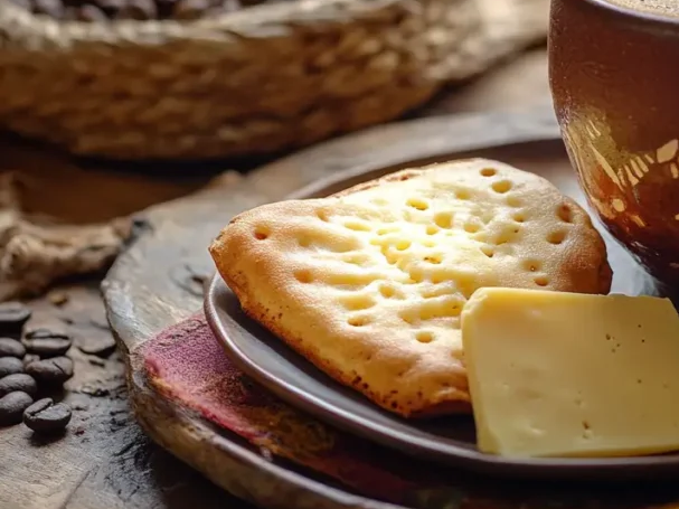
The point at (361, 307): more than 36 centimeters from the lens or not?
Yep
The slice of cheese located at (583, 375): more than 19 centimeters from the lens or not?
Yep
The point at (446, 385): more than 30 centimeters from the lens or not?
Yep
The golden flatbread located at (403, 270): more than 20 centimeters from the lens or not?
Yep
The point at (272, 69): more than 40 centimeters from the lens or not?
Yep
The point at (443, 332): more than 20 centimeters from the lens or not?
Yep
